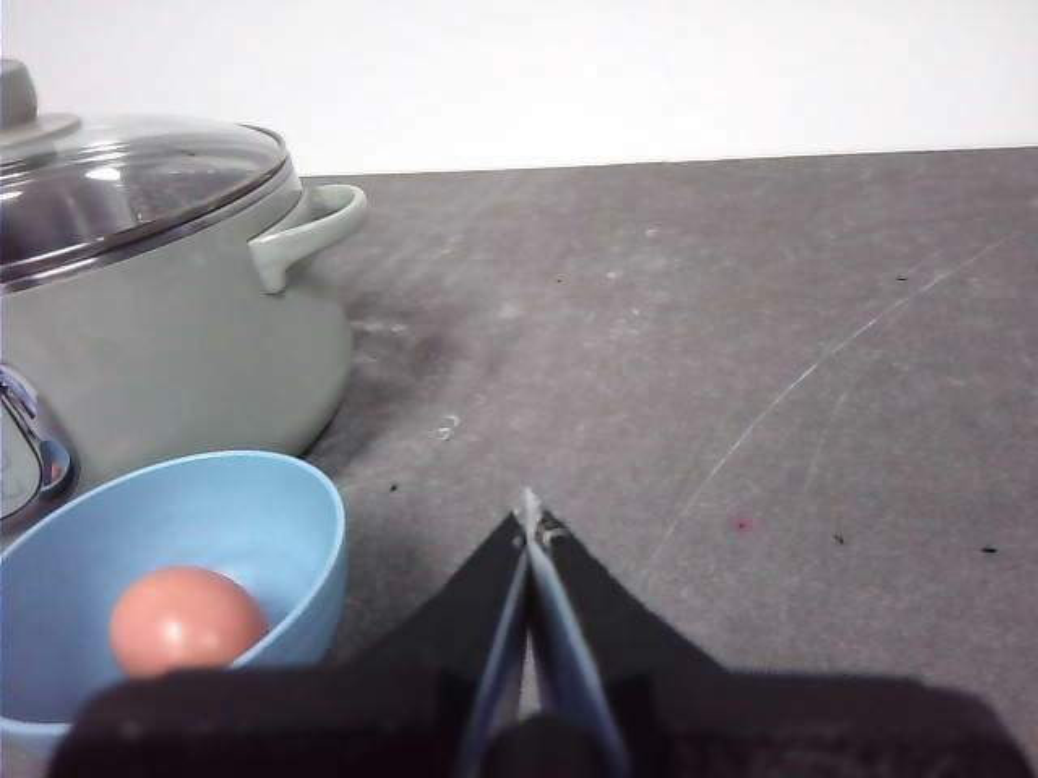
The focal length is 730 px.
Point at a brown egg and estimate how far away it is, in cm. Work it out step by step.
Pixel: (182, 616)
Edges: (110, 629), (257, 607)
Span in the image = √((257 − 110)² + (629 − 607)²) = 149 px
Actual span ≈ 4.8 cm
Distance from the camera = focal length × actual span ÷ span in the image = 730 × 4.8 ÷ 149 = 23.5 cm
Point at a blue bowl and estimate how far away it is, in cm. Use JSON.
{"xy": [257, 517], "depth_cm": 29.1}
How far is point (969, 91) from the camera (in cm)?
64.6
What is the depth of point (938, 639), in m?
0.247
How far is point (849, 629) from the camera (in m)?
0.254
